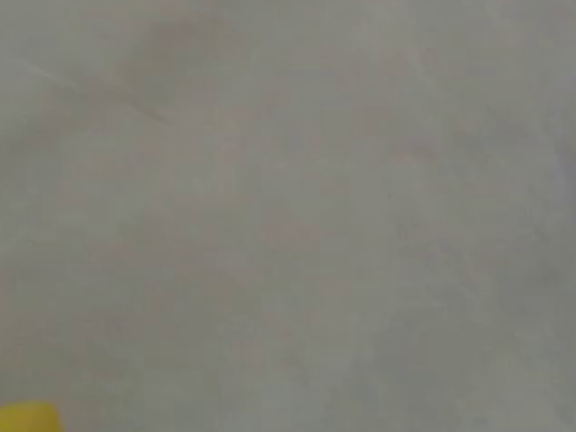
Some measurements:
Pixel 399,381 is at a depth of 0.182 m.
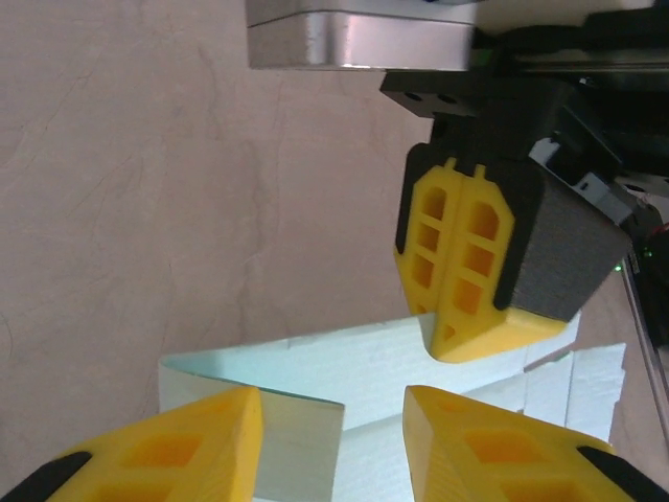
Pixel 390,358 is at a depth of 0.126 m.
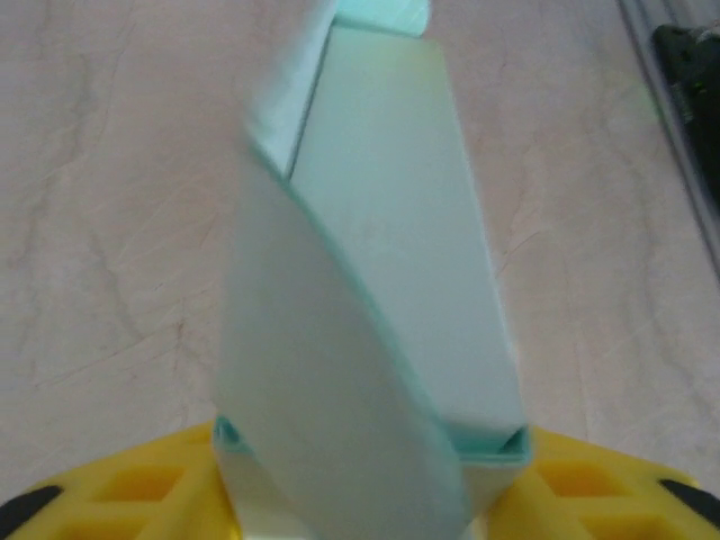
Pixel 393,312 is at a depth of 0.074 m.
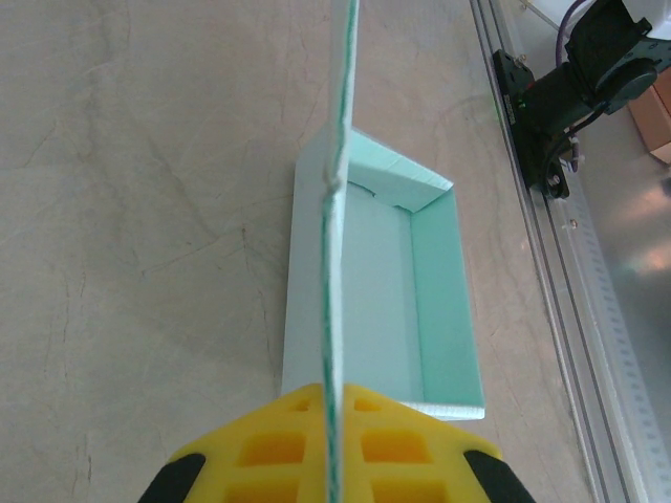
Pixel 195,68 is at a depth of 0.250 m.
